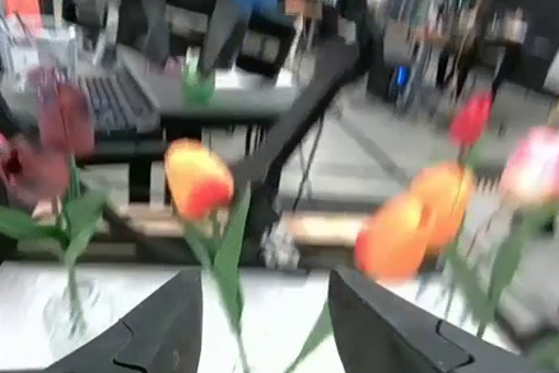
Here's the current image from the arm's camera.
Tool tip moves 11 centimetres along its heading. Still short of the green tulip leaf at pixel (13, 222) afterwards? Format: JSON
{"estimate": true}
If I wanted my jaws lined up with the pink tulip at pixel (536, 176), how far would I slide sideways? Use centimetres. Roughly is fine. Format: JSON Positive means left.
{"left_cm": -17}
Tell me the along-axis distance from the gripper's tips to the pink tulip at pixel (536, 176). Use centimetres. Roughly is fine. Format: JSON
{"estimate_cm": 13}
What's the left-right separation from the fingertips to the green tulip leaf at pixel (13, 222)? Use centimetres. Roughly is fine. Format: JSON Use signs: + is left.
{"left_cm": 16}
